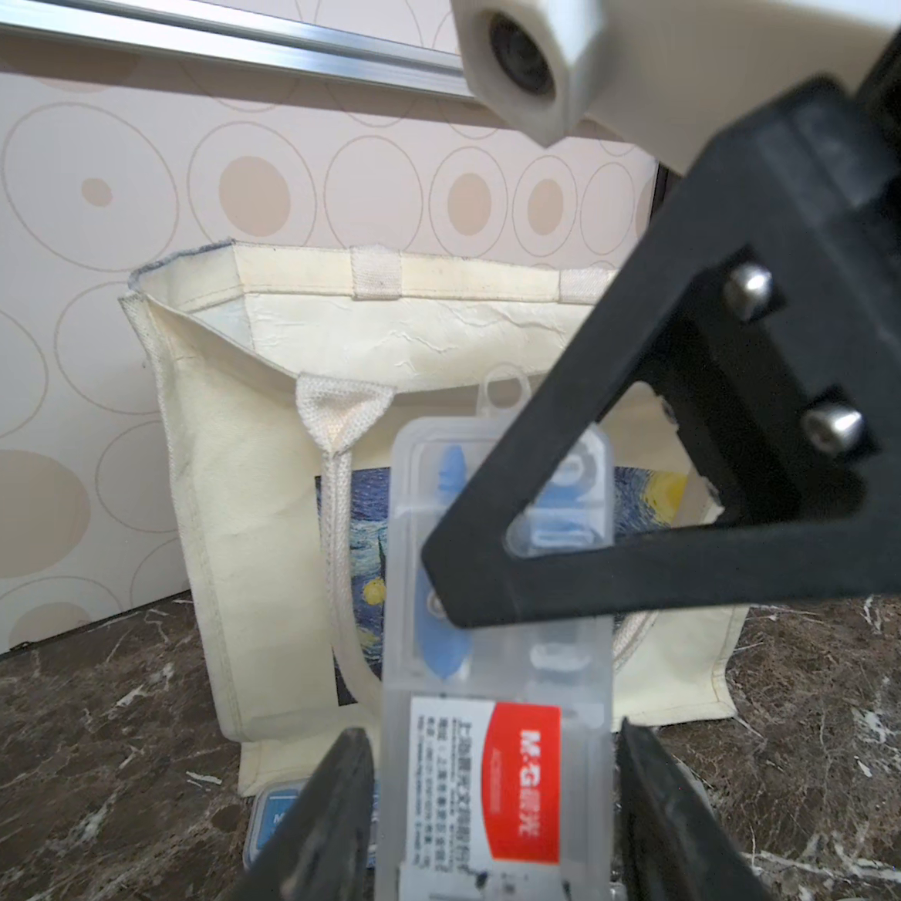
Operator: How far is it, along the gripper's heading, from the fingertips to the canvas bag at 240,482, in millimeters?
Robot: approx. 153 millimeters
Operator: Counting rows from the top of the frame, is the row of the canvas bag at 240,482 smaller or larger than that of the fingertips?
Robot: smaller
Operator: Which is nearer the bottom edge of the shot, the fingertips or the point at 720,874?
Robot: the point at 720,874
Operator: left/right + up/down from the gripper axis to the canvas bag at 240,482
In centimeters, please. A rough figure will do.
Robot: 12 centimeters left, 3 centimeters down
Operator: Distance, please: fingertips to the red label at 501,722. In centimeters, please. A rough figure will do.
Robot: approx. 1 centimeter
